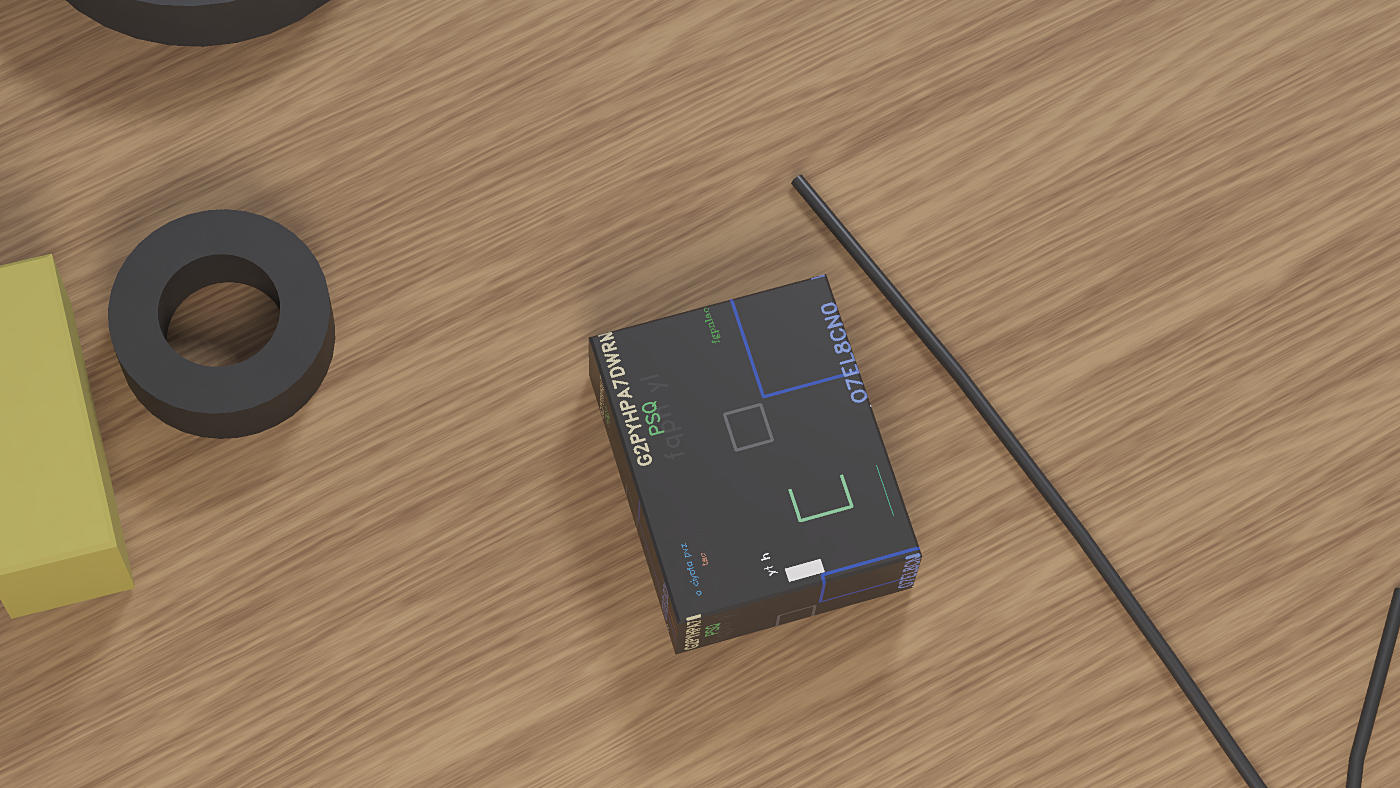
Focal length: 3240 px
Question: What distance separates the box near 752,463 from the camera? I need it in centimetres. Tell me briefly.
Answer: 82.9 cm, roughly.

Question: What's the camera depth reading for point 1363,747? I need it in centimetres. Tell me briefly.
Answer: About 83.2 cm from the camera.

Question: Please tell me the depth of point 160,11 as seen from the camera. I need it in centimetres. Tell me briefly.
Answer: It's about 87.9 cm away.

Question: What's the depth to point 262,483? I need it in centimetres. Tell me briefly.
Answer: Point 262,483 sits about 85.3 cm away.

Question: Quick one: depth of point 753,554? I need it in centimetres. Tell me briefly.
Answer: Looks like 82.0 cm.

